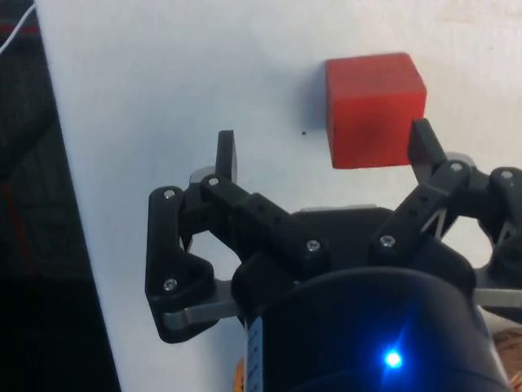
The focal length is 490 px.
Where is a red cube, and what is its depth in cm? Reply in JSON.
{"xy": [376, 93], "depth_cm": 26.1}
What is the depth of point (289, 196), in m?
0.365
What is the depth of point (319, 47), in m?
0.300
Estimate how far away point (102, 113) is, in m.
0.335
